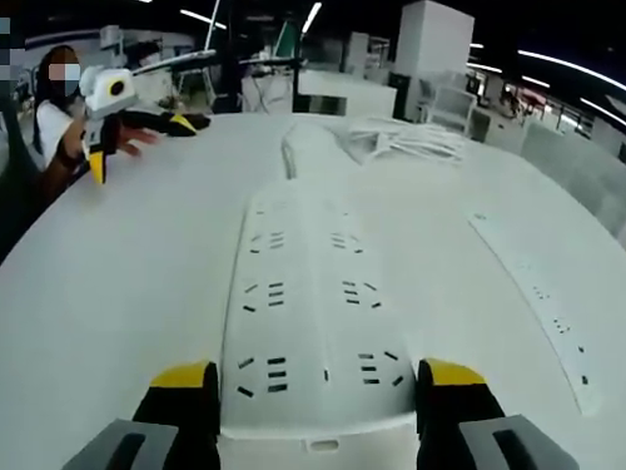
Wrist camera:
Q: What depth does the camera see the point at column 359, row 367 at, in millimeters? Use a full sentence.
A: The point at column 359, row 367 has a depth from the camera of 102 millimeters.
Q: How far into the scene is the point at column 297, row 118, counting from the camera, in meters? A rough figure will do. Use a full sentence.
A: Looking through the camera, the point at column 297, row 118 is about 0.60 meters away.
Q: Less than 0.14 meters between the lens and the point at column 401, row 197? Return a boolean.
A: false
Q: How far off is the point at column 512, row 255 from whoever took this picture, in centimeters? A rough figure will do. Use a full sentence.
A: The point at column 512, row 255 sits 23 centimeters from the camera.
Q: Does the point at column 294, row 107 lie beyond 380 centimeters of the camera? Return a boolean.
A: false
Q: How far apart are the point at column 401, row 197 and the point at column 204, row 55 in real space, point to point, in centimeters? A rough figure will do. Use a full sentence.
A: A straight line from the point at column 401, row 197 to the point at column 204, row 55 would be 74 centimeters long.
